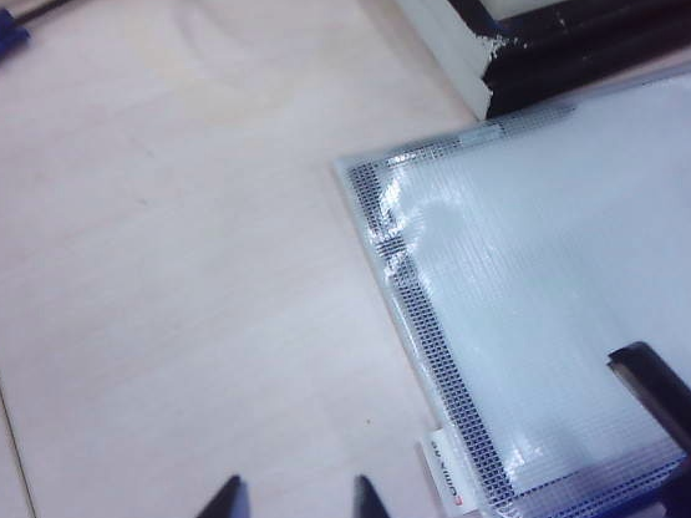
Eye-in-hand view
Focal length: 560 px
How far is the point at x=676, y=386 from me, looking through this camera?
around 0.218 meters

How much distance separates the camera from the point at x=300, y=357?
around 0.303 meters

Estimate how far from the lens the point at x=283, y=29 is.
around 0.406 meters

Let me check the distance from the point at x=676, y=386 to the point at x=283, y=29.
around 0.332 meters

